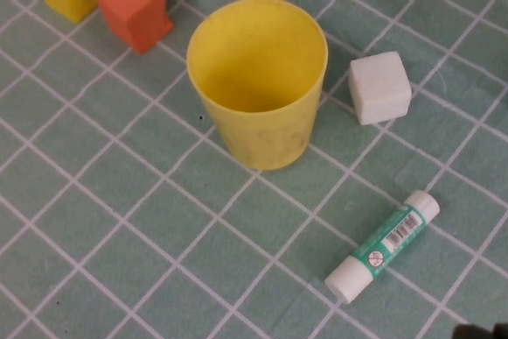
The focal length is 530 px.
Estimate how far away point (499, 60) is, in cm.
43.0
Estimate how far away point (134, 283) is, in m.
0.38
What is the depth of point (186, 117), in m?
0.42
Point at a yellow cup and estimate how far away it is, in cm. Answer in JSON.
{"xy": [258, 79], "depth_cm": 39.2}
